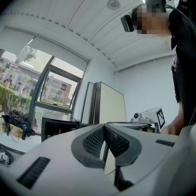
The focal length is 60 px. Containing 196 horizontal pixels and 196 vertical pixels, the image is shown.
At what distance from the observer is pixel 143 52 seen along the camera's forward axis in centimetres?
110.4

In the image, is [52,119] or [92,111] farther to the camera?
[92,111]

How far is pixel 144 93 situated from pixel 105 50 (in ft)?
5.445

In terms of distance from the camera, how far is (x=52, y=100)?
1201 millimetres

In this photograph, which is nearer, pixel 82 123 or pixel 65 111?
pixel 82 123

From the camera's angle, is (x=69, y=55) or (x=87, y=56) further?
(x=87, y=56)

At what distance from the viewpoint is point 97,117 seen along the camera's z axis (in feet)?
2.995

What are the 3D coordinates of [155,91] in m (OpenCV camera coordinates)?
(1.308, -0.143, 0.959)

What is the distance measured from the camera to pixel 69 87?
4.766 ft

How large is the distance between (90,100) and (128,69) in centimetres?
164.6

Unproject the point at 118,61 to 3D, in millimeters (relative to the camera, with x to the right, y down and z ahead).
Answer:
(680, -1288, 1738)

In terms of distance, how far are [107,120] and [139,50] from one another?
6.578 ft

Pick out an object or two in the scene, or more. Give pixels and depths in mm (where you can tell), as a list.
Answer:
- tall cream cabinet [109,107]: 1084 mm
- dark box [57,128]

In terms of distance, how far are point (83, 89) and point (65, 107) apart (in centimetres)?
67.2

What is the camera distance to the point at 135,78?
1422mm

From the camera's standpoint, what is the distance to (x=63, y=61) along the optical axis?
1237 millimetres

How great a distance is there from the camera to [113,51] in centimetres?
142.3

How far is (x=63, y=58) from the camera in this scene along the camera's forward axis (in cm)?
115.9
